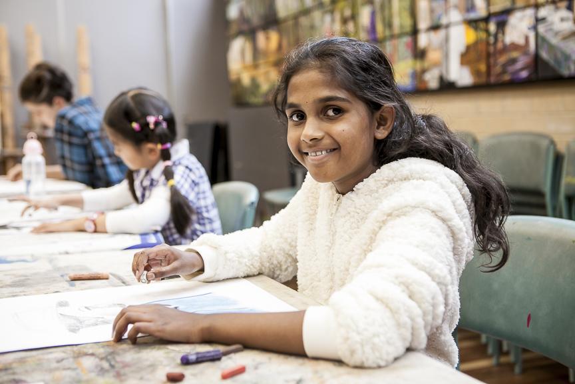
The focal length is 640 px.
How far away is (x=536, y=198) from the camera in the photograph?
3.09 meters

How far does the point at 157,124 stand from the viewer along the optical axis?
2.11 meters

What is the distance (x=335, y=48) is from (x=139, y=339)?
565mm

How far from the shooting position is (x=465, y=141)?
113 centimetres

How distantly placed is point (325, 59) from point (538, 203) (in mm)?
2340

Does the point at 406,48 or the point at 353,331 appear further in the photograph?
the point at 406,48

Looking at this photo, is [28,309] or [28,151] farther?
[28,151]

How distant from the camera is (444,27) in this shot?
3.57m

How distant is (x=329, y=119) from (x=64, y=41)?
536 cm

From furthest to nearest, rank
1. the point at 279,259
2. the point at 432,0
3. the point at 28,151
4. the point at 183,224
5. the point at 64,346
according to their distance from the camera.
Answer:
1. the point at 432,0
2. the point at 28,151
3. the point at 183,224
4. the point at 279,259
5. the point at 64,346

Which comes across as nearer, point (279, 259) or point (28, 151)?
point (279, 259)

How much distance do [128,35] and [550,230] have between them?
557 centimetres

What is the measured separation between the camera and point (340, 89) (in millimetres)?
1048

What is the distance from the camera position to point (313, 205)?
4.00ft

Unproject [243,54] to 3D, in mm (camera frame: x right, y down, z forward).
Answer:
(-410, -1274, 5953)

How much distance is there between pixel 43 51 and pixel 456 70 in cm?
386

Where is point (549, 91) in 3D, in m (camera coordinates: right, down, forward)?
(1.27, -0.49, 3.12)

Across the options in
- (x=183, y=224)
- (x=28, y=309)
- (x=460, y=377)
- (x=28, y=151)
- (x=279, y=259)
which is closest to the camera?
(x=460, y=377)

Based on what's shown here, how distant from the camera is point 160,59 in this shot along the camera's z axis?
6309 millimetres

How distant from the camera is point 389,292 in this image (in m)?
0.76

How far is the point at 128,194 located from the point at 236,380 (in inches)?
67.6

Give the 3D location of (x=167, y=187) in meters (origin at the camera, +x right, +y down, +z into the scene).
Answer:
(-0.38, -0.01, 2.04)

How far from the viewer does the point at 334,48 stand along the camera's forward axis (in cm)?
108
